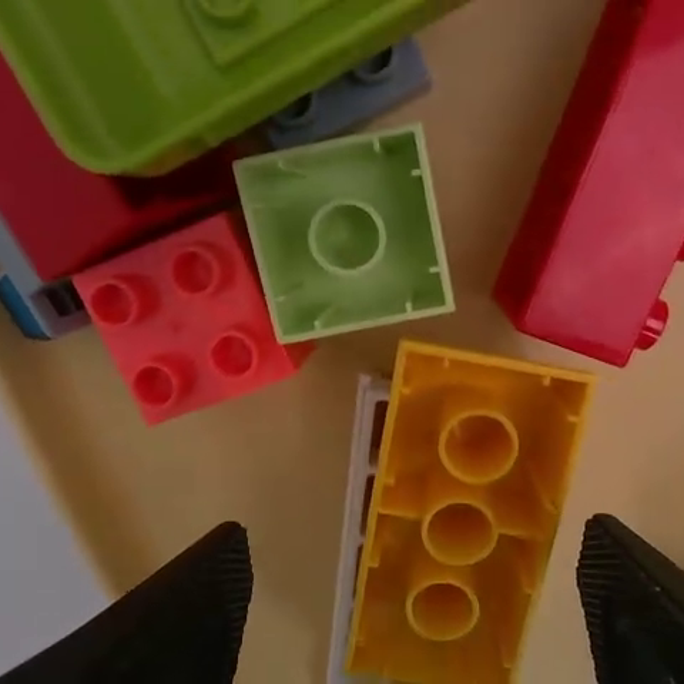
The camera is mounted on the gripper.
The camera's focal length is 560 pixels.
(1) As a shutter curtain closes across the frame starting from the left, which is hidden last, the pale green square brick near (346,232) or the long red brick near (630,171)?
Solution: the long red brick
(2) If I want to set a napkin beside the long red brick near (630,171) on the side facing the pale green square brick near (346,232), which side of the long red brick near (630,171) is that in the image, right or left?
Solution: left
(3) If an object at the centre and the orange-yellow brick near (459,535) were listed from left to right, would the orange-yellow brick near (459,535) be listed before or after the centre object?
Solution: after
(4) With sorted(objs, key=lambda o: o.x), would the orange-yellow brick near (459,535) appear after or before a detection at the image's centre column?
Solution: after
